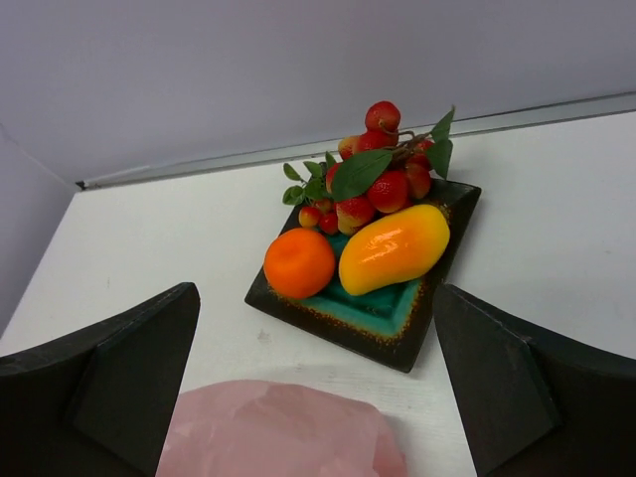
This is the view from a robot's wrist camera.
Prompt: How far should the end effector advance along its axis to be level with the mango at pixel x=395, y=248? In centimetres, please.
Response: The along-axis distance from the fingertips to the mango at pixel x=395, y=248 works out to 14.8 cm.

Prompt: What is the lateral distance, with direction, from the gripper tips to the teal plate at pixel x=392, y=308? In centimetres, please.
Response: Seen from the wrist camera, the teal plate at pixel x=392, y=308 is offset from the fingertips by 7.6 cm right.

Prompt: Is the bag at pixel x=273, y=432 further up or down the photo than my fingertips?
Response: In the photo, the bag at pixel x=273, y=432 appears further down.

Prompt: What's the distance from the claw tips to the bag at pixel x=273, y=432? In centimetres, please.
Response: The distance separating the bag at pixel x=273, y=432 from the fingertips is 15.5 cm.

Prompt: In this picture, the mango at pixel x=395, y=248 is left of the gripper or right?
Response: Relative to the end effector, the mango at pixel x=395, y=248 falls on the right.

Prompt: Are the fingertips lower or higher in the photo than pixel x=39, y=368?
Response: In the photo, the fingertips appear higher than pixel x=39, y=368.

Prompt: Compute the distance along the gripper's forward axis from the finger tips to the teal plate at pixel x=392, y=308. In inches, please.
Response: Depth-wise, along the approach, the teal plate at pixel x=392, y=308 lies in front of the fingers by 4.7 in.

